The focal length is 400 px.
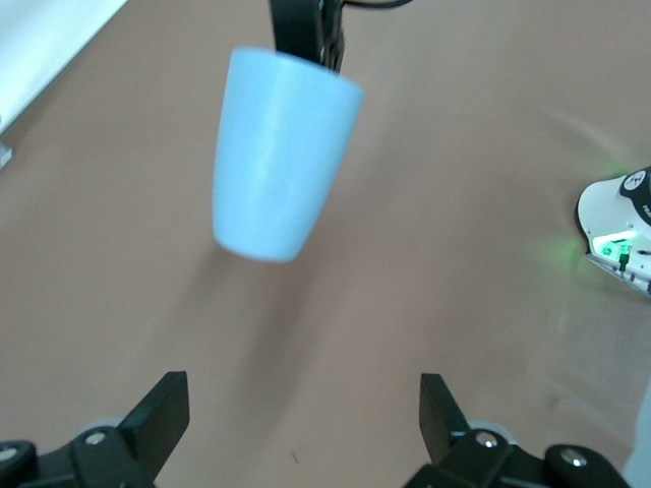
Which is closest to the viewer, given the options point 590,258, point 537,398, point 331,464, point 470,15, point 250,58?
point 250,58

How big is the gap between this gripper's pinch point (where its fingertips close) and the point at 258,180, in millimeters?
123

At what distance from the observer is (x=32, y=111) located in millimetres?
648

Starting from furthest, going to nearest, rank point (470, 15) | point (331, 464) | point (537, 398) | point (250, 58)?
1. point (470, 15)
2. point (537, 398)
3. point (331, 464)
4. point (250, 58)

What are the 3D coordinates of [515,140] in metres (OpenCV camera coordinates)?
(0.371, -0.214, 0.780)

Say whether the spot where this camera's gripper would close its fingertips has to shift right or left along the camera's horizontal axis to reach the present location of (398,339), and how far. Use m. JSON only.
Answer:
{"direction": "right", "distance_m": 0.128}

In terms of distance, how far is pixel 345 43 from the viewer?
763 mm

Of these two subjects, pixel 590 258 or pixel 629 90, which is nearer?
pixel 590 258

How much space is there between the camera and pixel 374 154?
0.727 metres

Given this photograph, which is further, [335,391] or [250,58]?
[335,391]

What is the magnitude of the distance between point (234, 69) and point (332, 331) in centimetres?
49.2

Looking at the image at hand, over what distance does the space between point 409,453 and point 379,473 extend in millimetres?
56

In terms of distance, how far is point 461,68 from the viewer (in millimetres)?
794

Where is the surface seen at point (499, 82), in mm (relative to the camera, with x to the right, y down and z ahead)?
(351, -339, 802)

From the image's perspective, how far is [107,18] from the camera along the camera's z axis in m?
0.700

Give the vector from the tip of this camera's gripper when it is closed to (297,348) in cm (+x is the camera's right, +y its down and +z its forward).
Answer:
(-4.0, 10.0, 47.5)

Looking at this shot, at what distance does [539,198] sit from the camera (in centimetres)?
76.3

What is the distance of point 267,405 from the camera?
615 mm

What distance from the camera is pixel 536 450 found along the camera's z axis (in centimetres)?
66.4

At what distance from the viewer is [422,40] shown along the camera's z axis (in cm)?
79.3

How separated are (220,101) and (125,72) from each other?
0.169 meters

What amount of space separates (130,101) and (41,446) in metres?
0.555

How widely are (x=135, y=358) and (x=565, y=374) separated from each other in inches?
28.63

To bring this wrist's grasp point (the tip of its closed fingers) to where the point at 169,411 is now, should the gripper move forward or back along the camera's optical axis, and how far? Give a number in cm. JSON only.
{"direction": "back", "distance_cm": 2.8}

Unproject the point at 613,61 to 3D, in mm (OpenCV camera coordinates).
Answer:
(627, -411, 860)

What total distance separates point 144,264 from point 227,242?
452mm

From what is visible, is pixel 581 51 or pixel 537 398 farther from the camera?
pixel 581 51
